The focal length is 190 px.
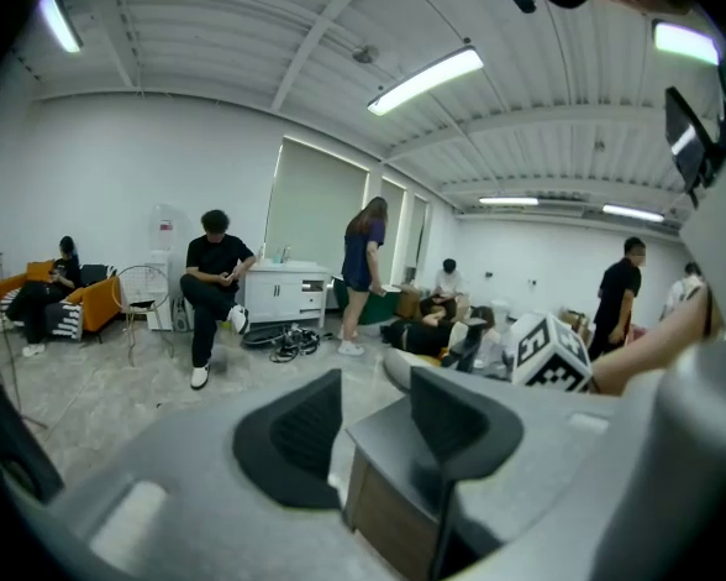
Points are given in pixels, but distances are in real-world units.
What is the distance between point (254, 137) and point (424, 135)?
2.33 meters

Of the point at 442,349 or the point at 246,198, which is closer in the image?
the point at 442,349

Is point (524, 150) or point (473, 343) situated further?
point (524, 150)

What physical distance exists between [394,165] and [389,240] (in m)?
1.44

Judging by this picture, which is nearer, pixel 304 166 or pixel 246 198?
pixel 246 198

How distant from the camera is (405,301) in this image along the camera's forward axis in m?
3.15

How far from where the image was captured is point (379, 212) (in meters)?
1.67

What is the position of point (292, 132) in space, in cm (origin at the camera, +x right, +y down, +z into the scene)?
(-102.2, -218.3, 202.1)

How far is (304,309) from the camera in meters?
2.29

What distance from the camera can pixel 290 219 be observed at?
245.3cm

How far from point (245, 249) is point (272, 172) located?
120.6 centimetres

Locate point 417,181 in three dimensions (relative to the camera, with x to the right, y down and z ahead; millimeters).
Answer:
(1091, -2187, 3280)

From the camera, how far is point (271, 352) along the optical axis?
67.33 inches

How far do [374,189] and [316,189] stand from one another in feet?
3.55

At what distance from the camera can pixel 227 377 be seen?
1243 millimetres

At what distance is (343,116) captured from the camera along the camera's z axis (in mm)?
1928

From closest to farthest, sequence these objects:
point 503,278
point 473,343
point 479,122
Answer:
1. point 473,343
2. point 479,122
3. point 503,278

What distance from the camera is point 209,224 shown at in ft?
4.17

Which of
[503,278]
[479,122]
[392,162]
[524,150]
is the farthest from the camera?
[503,278]

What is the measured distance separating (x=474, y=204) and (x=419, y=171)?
2093 millimetres

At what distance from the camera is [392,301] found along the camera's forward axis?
3.05 meters

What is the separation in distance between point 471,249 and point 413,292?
279.2 cm

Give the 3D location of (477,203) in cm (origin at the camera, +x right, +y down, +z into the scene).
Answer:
(291.9, -221.1, 399.8)
